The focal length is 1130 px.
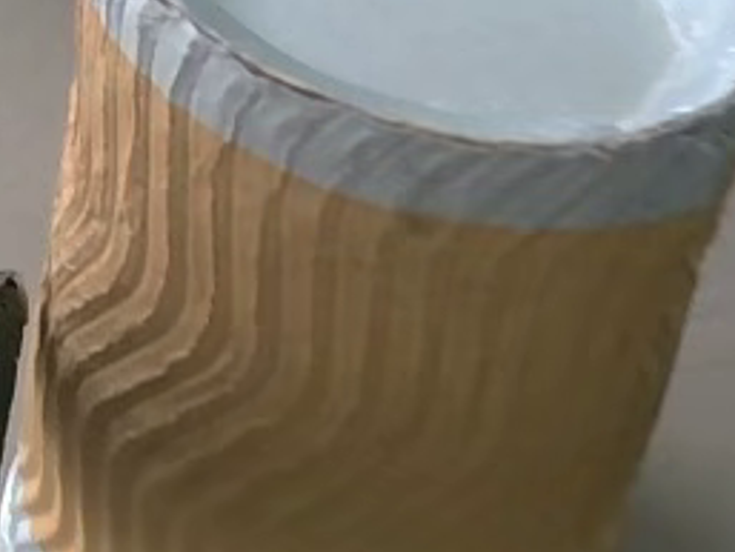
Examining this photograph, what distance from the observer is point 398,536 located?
0.293 feet

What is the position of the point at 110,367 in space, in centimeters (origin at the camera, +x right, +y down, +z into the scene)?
(-2.0, 0.7, 8.7)

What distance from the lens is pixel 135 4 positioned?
0.070 metres

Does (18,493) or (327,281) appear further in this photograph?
(18,493)

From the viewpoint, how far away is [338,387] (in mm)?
80

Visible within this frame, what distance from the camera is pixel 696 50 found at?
0.084 metres

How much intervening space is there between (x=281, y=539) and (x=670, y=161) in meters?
0.042

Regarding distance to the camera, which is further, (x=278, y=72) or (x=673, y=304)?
(x=673, y=304)

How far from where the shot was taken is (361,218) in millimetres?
71

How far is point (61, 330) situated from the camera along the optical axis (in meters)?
0.089

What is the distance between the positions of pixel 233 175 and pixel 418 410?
0.022m

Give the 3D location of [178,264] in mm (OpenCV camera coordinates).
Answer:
(-13, -1, 78)

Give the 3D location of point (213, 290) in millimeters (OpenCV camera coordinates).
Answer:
(-11, 1, 77)

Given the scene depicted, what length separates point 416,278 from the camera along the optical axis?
75mm

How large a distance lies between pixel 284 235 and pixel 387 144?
11 mm

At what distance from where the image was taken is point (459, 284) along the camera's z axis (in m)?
0.075

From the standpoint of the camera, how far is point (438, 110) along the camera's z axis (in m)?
0.068

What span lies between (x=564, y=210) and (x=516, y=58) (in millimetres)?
11

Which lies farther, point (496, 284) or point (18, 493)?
point (18, 493)

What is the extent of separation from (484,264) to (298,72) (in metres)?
0.018

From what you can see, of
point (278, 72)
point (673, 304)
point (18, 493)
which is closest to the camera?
point (278, 72)

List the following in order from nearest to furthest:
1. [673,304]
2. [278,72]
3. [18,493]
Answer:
1. [278,72]
2. [673,304]
3. [18,493]

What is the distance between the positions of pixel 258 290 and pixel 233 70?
0.054 feet
